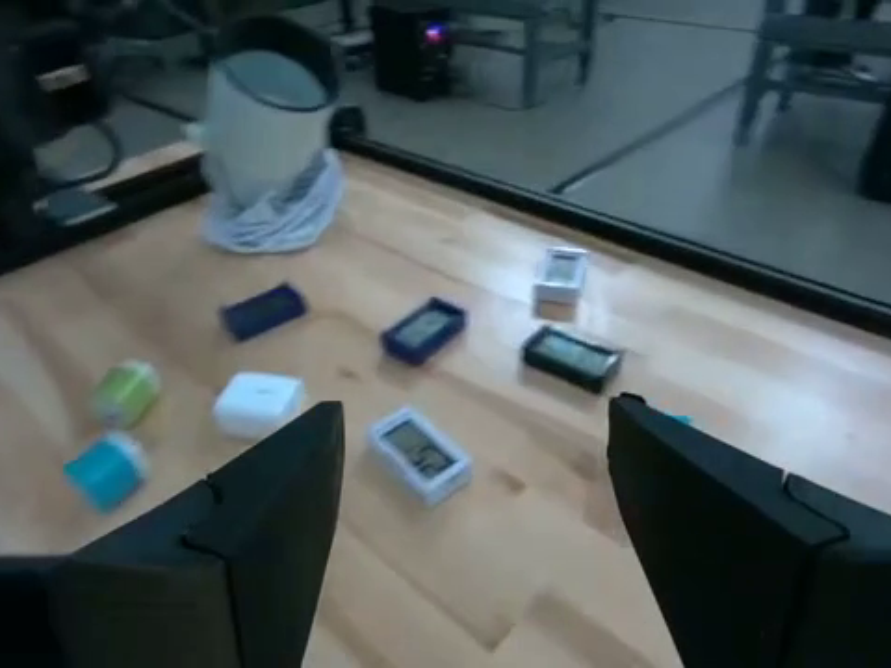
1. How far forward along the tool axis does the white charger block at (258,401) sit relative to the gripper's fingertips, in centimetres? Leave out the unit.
24
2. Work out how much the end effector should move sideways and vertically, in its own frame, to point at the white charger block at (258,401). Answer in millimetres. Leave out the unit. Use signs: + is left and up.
(+118, -118)
